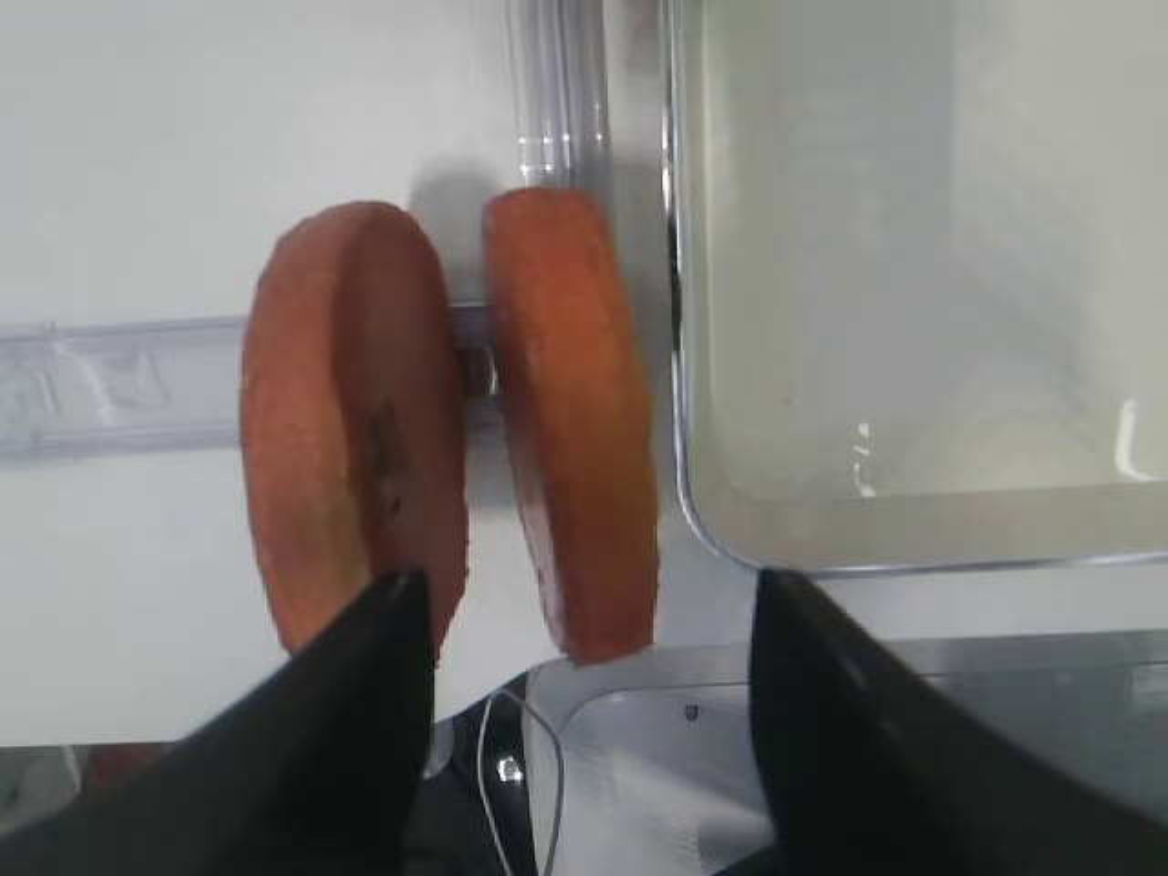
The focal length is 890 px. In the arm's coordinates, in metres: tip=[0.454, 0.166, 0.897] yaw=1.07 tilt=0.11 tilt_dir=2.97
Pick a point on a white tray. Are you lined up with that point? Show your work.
White tray: pixel (858, 274)
Where the gripper would land: (595, 536)
Offset right in the image ~ 0.064 m
Offset up in the image ~ 0.029 m
Image right, in the arm's axes = (cos(yaw), sin(yaw)) = (cos(1.07), sin(1.07)) = (0.480, 0.877)
Image up, in the arm's axes = (-sin(yaw), cos(yaw)) = (-0.877, 0.480)
Move = offset right * image right + offset up * image up = 0.064 * (0.480, 0.877) + 0.029 * (-0.877, 0.480) = (0.005, 0.070) m
New position = tip + move = (0.454, 0.166) + (0.005, 0.070) = (0.459, 0.236) m
Distance to move = sqrt(0.005**2 + 0.070**2) = 0.070 m
Lined up (within 0.02 m)? 0.070 >= 0.02, so no
